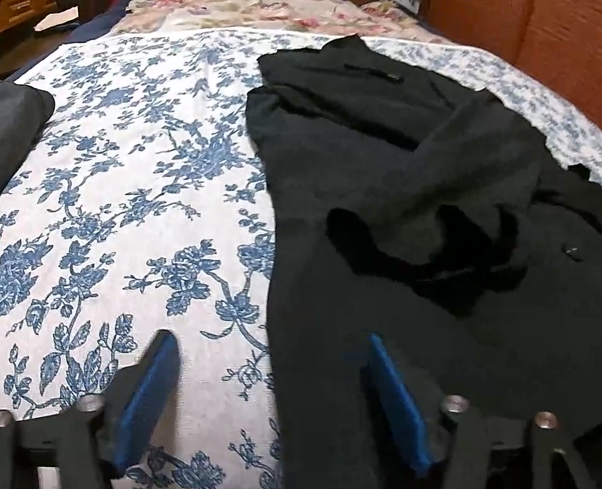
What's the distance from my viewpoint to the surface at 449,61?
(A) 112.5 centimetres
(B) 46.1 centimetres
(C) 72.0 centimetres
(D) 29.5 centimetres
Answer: C
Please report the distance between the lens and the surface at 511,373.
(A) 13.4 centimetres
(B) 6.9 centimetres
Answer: A
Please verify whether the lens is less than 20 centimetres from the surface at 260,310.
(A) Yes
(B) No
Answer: A
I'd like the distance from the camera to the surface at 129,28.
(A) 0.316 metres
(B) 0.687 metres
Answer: B
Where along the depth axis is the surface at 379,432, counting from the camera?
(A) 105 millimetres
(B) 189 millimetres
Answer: A
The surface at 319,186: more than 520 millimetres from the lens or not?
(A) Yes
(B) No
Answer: B
